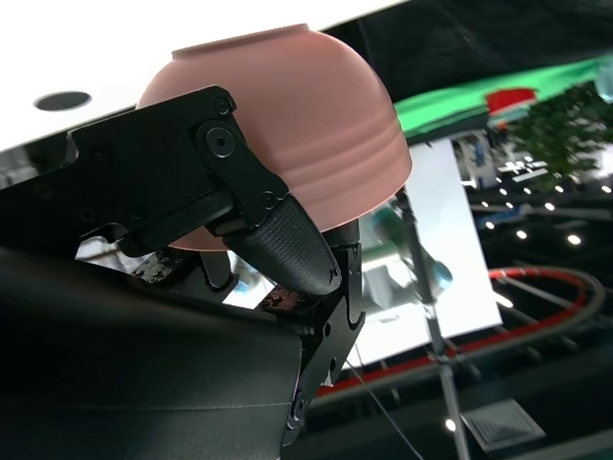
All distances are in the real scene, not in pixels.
- range the point at (287, 166) to the point at (585, 356): 4.21 metres
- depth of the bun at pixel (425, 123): not in this picture
- the held bowl at pixel (287, 130) depth: 0.13 metres
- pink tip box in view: no
